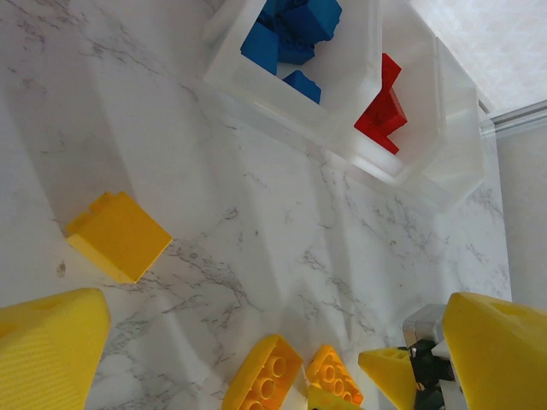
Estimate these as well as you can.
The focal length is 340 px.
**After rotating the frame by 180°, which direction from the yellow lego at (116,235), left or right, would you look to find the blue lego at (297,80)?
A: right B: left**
B: left

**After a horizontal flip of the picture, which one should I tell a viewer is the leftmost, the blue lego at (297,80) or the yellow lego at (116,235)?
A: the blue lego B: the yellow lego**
A: the blue lego

